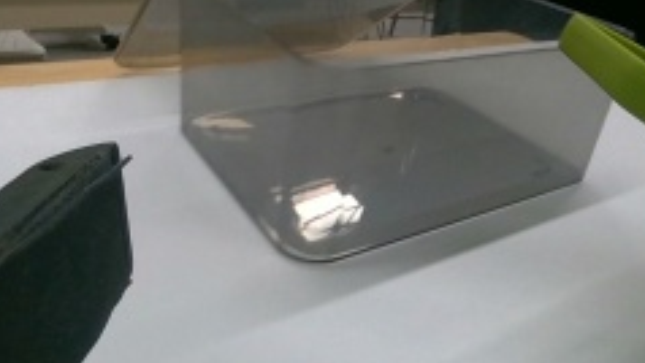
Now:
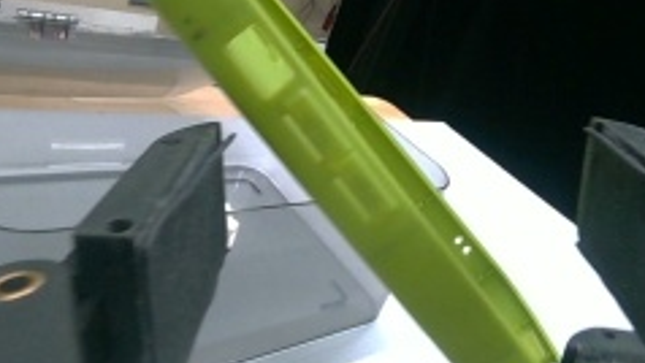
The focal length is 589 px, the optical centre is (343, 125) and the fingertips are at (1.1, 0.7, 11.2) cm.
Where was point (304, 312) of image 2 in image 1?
[521, 179]
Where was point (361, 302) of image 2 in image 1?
[563, 170]
